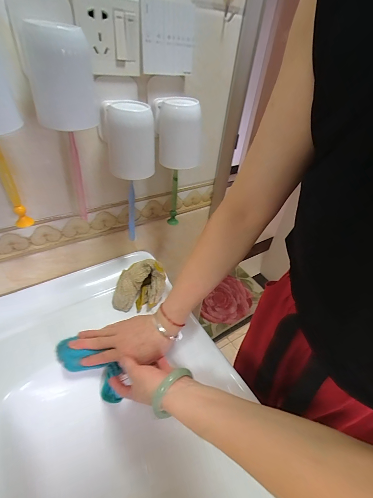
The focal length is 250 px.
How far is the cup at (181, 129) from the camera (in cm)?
43.1
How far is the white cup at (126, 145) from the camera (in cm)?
40.3
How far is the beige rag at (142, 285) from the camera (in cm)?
52.4
